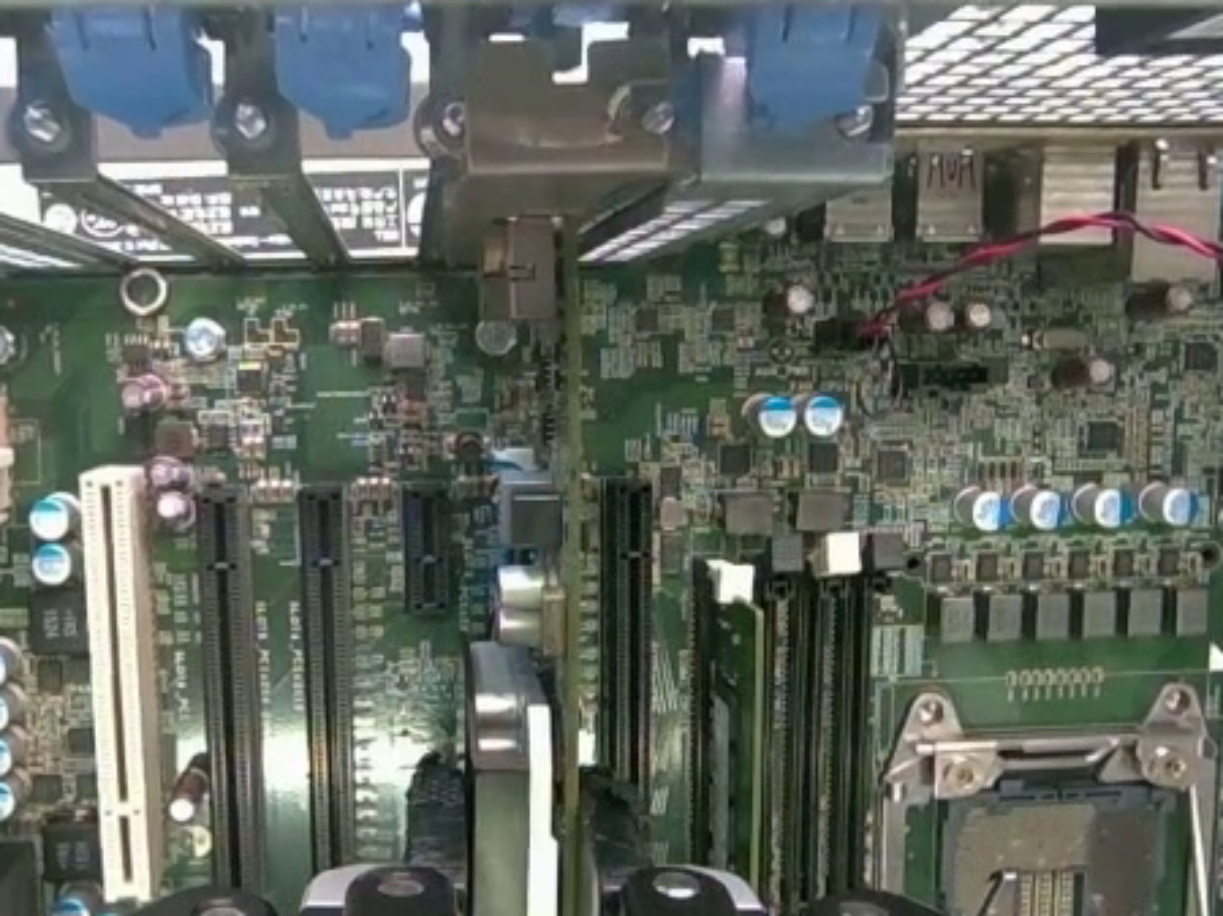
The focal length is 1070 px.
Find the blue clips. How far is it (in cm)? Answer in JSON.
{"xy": [142, 63], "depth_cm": 9.3}
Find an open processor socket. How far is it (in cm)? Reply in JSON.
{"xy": [1036, 849], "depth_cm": 23.3}
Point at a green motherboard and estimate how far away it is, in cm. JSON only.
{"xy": [332, 376], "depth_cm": 21.8}
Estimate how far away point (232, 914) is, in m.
0.100
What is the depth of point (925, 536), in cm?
22.6
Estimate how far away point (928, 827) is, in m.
0.232
